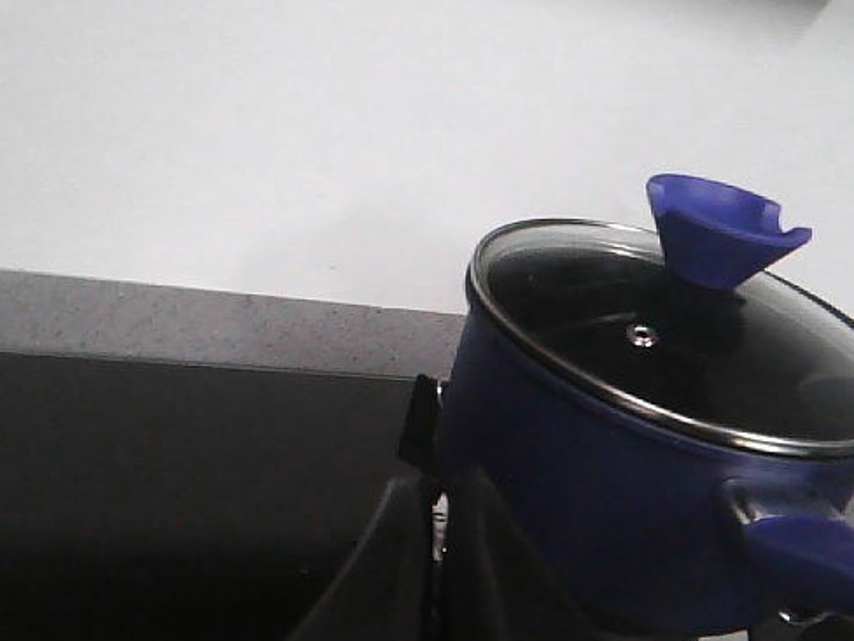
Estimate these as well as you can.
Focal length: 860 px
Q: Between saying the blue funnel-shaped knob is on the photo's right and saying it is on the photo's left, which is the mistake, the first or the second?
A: the second
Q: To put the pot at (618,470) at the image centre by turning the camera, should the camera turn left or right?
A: right
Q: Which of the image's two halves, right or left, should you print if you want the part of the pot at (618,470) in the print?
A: right
